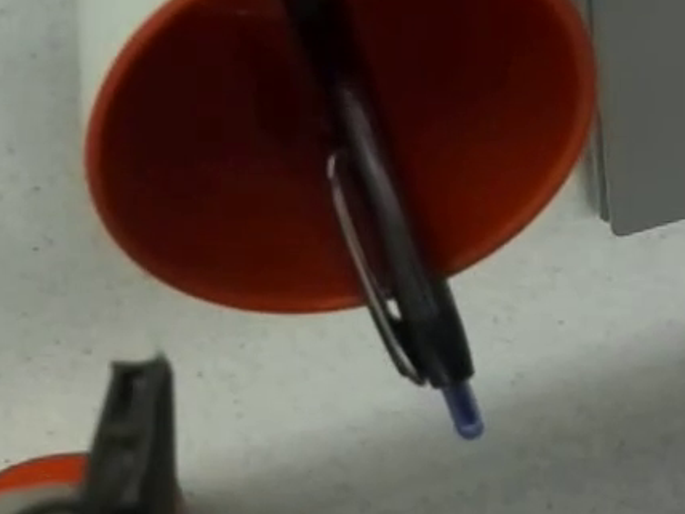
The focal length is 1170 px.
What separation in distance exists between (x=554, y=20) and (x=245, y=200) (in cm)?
7.6

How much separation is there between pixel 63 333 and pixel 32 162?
74mm

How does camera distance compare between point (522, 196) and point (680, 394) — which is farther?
point (680, 394)

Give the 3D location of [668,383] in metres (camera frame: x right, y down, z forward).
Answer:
(0.117, 0.046, 0.435)

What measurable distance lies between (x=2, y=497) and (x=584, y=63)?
0.297 m

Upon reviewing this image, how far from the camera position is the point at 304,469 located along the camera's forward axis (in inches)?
17.40

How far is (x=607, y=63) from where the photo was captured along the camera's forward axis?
0.288m

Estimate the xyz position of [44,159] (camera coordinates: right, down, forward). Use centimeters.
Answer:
(-7.9, -2.6, 30.6)

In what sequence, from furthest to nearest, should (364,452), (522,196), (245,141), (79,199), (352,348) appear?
(364,452) > (352,348) > (79,199) > (245,141) > (522,196)

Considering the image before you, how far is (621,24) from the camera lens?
0.921ft

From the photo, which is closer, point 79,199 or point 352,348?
point 79,199

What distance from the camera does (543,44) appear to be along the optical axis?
19.3cm

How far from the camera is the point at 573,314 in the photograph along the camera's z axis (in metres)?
0.397

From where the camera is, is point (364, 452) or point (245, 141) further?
point (364, 452)

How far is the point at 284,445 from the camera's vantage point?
427mm

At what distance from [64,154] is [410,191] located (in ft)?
0.421

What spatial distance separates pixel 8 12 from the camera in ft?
0.887

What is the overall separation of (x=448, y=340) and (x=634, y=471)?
261 millimetres

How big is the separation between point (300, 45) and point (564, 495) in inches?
11.04

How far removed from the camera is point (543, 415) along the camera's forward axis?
0.438 metres

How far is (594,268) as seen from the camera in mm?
380

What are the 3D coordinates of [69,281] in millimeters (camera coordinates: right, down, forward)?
(-81, 7, 343)

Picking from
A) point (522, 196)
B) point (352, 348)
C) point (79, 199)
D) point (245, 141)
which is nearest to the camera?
point (522, 196)
